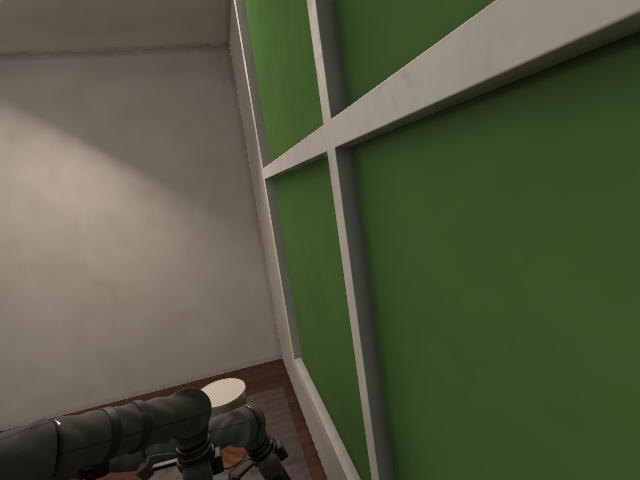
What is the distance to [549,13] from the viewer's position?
0.213 m

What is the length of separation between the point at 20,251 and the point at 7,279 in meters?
0.253

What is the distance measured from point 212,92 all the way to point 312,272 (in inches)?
103.45

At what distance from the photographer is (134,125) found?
304.9 centimetres

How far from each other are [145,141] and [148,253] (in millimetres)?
980

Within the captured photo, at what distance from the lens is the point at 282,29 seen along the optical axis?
3.249 feet

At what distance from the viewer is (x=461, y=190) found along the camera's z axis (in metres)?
0.375

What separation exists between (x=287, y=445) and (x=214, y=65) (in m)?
3.094

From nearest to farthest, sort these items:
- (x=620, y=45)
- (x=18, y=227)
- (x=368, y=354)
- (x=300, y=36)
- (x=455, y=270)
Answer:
(x=620, y=45) → (x=455, y=270) → (x=368, y=354) → (x=300, y=36) → (x=18, y=227)

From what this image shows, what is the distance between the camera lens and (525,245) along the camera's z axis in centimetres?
30.6

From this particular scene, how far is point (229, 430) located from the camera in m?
0.830

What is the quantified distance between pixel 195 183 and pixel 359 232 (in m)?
2.876

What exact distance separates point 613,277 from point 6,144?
381.2cm

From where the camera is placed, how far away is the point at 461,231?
387 mm

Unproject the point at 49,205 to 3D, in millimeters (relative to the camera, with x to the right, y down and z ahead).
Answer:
(-2240, -286, 2952)

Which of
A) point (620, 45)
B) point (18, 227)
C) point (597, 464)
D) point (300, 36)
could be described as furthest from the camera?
point (18, 227)

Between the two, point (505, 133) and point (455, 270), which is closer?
point (505, 133)

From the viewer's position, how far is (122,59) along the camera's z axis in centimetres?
297.1

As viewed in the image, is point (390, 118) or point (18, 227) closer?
point (390, 118)

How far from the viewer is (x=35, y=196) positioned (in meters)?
2.920

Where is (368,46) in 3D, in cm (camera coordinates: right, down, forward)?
(7.0, -28.1, 51.8)

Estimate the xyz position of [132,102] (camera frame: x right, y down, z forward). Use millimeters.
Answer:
(-1592, -1167, 3026)

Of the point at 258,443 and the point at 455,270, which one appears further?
the point at 258,443
